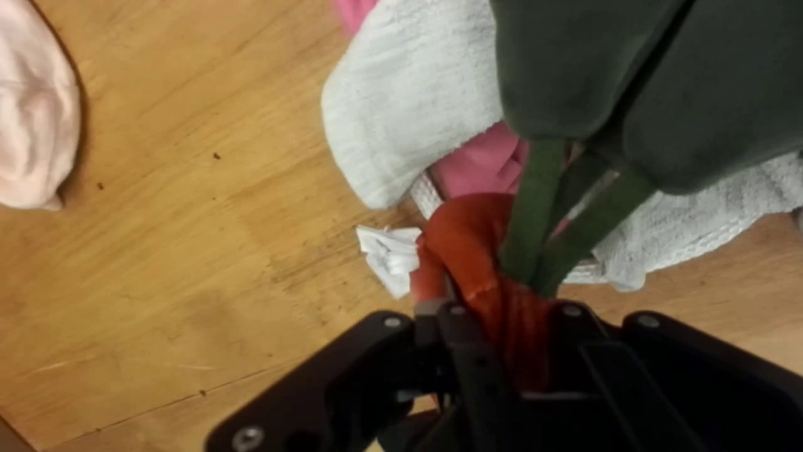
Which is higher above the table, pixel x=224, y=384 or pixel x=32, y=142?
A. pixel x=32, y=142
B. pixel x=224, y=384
A.

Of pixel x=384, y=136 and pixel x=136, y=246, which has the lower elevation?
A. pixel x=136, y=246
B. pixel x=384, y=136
A.

